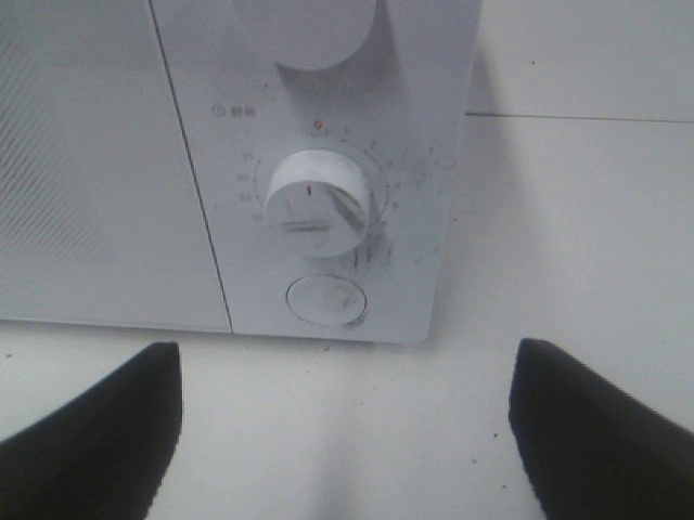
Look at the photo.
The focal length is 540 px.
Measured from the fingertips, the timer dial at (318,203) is 7.5 cm away.
